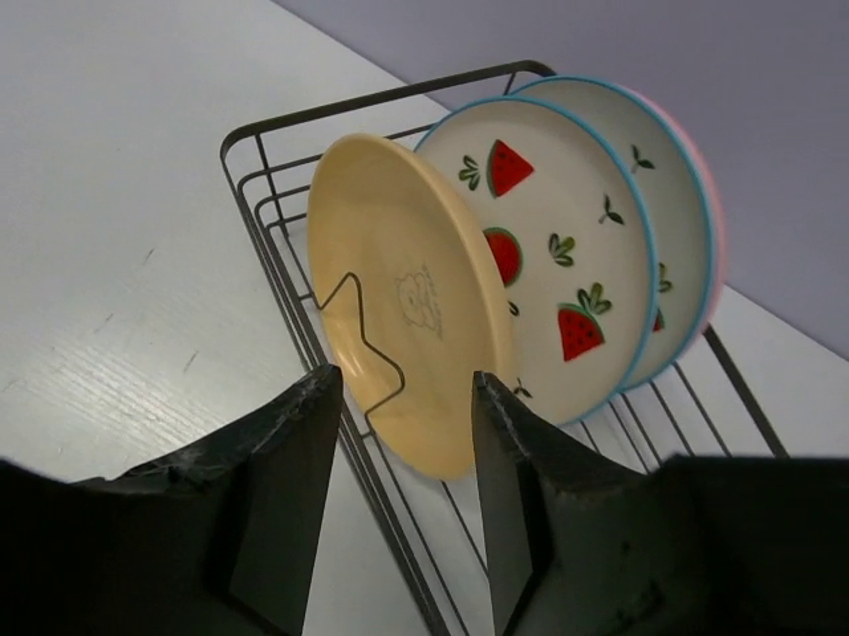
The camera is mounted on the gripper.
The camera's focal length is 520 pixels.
### To move the fruit plate at (x=555, y=202) away from the middle of the image, do I slide it left or right?
Right

### If a crop mistakenly cut the part of the fruit plate at (x=555, y=202) out of the photo, which half was removed, left or right?
Right

